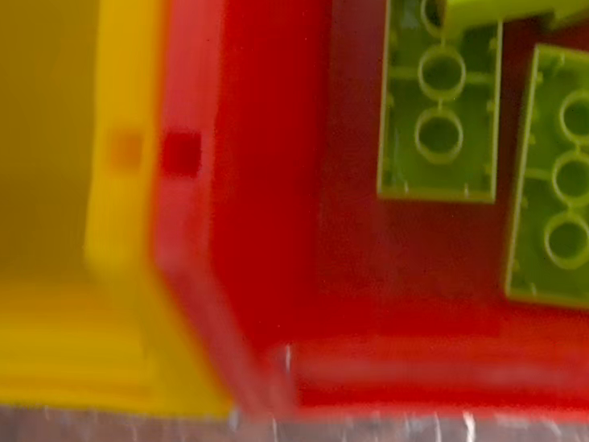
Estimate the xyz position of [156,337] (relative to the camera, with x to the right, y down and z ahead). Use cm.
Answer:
(-2.5, 2.1, 12.3)

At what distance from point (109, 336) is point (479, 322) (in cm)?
8.5

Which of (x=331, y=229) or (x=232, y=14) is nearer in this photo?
(x=232, y=14)

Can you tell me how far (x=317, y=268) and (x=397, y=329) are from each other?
44mm

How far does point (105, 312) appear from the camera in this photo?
5.83 inches

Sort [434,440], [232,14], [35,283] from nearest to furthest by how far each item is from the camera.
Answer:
[232,14] < [434,440] < [35,283]

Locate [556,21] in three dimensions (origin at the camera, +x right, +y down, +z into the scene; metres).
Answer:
(0.074, -0.054, 0.140)

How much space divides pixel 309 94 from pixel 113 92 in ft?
0.190

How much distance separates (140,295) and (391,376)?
5.7 cm

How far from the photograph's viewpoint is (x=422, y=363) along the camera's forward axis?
0.124 m

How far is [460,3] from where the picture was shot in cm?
12.0

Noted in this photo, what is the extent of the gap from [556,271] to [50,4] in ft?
0.549

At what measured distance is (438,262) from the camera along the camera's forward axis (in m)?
0.161

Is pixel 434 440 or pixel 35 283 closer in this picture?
pixel 434 440

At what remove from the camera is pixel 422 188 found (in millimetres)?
142

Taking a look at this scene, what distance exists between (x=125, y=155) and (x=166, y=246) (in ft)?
0.051

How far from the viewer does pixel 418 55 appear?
0.474 ft

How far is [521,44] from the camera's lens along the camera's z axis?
15.0cm

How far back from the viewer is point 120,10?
0.337 ft

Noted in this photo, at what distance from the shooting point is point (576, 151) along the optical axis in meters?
0.131

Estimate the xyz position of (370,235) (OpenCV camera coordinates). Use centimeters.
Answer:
(2.4, 0.4, 16.7)

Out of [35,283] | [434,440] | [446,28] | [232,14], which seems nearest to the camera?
[232,14]

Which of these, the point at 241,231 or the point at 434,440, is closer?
the point at 241,231
